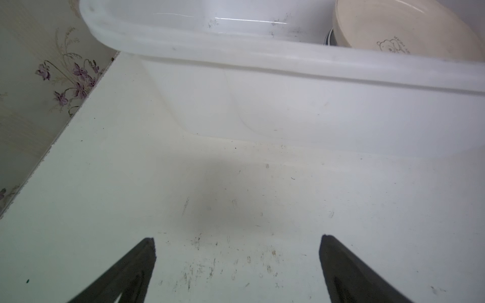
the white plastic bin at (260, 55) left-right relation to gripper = right
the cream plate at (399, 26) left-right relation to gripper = right
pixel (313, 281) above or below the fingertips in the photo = below
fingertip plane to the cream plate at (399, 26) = 230 mm
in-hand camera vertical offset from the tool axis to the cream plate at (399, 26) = up: 125 mm
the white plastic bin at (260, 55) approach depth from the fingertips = 43 mm
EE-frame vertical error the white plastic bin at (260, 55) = up: 89 mm
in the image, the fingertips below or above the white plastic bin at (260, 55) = below
